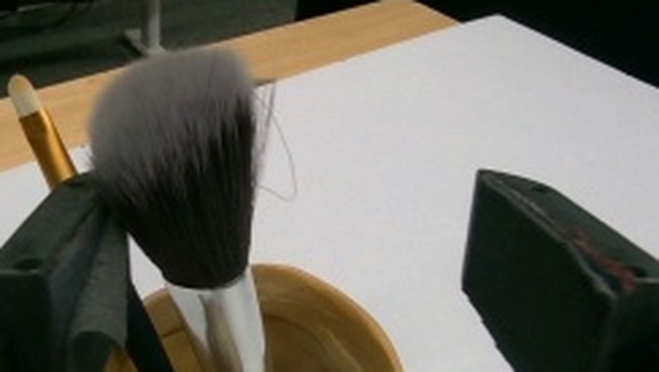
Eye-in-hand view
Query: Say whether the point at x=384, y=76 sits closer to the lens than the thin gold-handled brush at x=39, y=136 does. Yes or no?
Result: no
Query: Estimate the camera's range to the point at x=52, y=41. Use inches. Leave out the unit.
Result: 68.2
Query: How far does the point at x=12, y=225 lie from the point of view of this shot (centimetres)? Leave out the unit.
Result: 25.2
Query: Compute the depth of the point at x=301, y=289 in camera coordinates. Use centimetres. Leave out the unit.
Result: 16.0
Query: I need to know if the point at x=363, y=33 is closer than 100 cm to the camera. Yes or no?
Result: yes
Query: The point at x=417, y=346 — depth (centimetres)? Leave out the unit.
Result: 24.7
